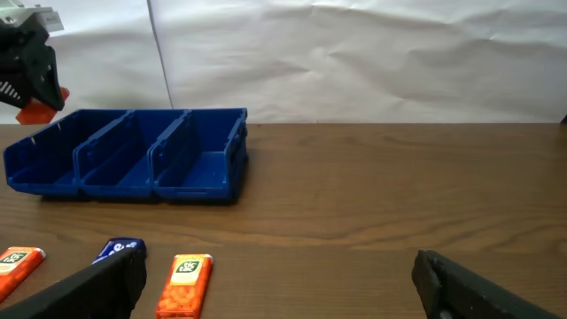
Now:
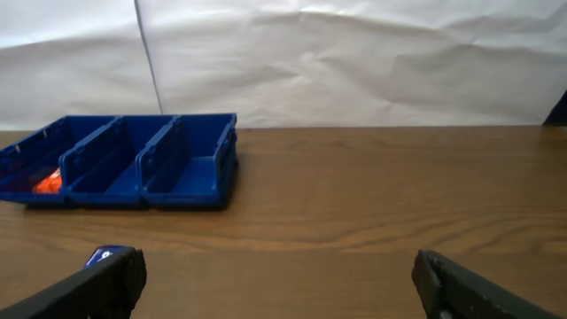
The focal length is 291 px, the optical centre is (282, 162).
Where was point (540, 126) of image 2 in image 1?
[558, 124]
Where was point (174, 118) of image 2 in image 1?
[184, 112]
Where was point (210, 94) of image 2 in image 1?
[220, 89]
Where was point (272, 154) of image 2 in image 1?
[282, 150]
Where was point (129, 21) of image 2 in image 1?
[141, 16]
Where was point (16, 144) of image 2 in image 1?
[31, 137]
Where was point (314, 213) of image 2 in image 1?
[324, 209]
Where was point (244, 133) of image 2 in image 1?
[254, 128]
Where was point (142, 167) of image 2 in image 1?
[153, 161]
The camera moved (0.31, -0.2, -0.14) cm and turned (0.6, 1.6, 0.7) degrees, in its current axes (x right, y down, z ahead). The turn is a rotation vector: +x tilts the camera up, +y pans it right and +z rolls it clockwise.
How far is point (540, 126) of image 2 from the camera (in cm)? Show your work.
In image 1: (558, 124)
Lens distortion: small
With the camera's turn undone = (558, 124) rotated by (-0.6, -1.6, -0.7) degrees = (542, 125)
Shift in x = 542 - 540 = 2 px, too small to triangulate
Depth ≈ 59.9 cm
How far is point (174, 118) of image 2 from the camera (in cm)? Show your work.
In image 1: (184, 112)
Lens distortion: small
With the camera's turn undone = (184, 112) rotated by (-0.6, -1.6, -0.7) degrees = (174, 116)
Shift in y = 116 - 118 = -2 px, too small to triangulate
Depth ≈ 45.7 cm
